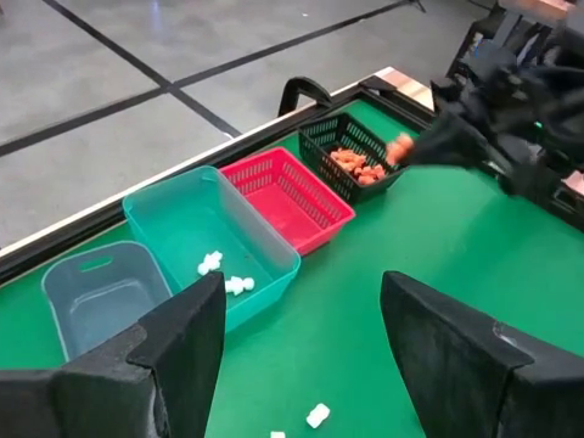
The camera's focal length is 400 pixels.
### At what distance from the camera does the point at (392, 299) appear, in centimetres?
10.0 cm

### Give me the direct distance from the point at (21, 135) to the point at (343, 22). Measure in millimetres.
2750 mm

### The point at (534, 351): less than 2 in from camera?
No

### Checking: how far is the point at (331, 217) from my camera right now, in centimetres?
52.4 cm

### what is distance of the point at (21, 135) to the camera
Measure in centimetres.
174.6 cm

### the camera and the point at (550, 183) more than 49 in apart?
No

